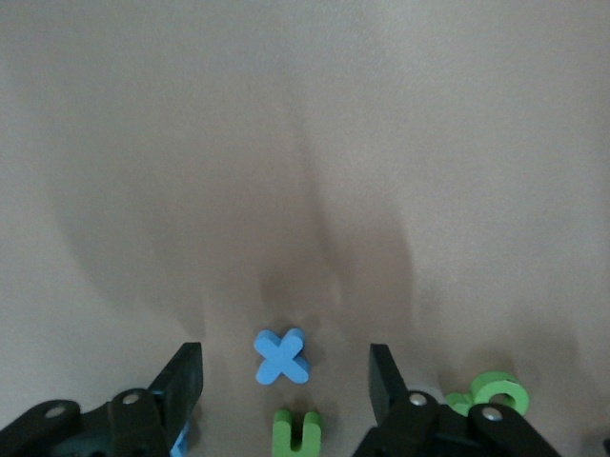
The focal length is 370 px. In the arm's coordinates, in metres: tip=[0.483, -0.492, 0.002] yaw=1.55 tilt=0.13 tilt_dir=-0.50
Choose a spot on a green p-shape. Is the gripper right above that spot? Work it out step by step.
Green p-shape: at (282, 430)
Going straight down, the gripper lands at: (285, 371)
Error right in the image ≈ -0.002 m
Error up in the image ≈ -0.034 m
Image right, in the arm's axes = (cos(yaw), sin(yaw)) = (cos(1.55), sin(1.55)) = (0.021, 1.000)
Image up, in the arm's axes = (-sin(yaw), cos(yaw)) = (-1.000, 0.021)
Move = error right * image right + error up * image up = -0.002 * (0.021, 1.000) + (-0.034) * (-1.000, 0.021) = (0.034, -0.003) m
Goal = tip + move = (0.483, -0.492) + (0.034, -0.003) = (0.517, -0.495) m
Length of the move = sqrt(0.034^2 + (-0.003)^2) = 0.034 m
Lined up (within 0.02 m)? 0.034 >= 0.02, so no
